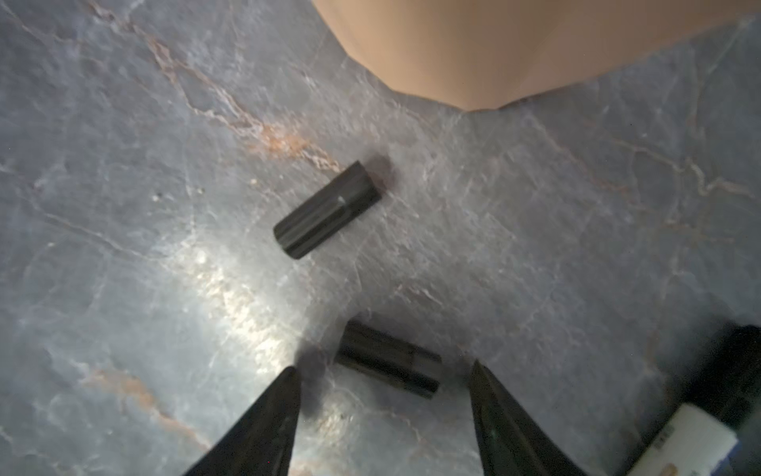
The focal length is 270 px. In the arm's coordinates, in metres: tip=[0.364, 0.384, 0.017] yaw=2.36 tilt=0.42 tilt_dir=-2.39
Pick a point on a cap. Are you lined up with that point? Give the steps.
Cap: pixel (387, 358)
Where the gripper would land: (381, 381)
Offset right in the picture ≈ 0.002 m
Offset up in the picture ≈ 0.009 m
Picture right, in the arm's axes = (cos(yaw), sin(yaw)) = (cos(2.36), sin(2.36)) = (-0.710, 0.704)
Picture up, in the arm's axes = (-sin(yaw), cos(yaw)) = (-0.704, -0.710)
Move = offset right × picture right + offset up × picture up = 0.002 × (-0.710, 0.704) + 0.009 × (-0.704, -0.710) = (-0.008, -0.005) m
Goal = tip + move = (0.364, 0.384) + (-0.008, -0.005) = (0.356, 0.379) m
Length of the move = √((-0.008)² + (-0.005)²) = 0.009 m
Lined up (within 0.02 m)? 0.009 < 0.02, so yes
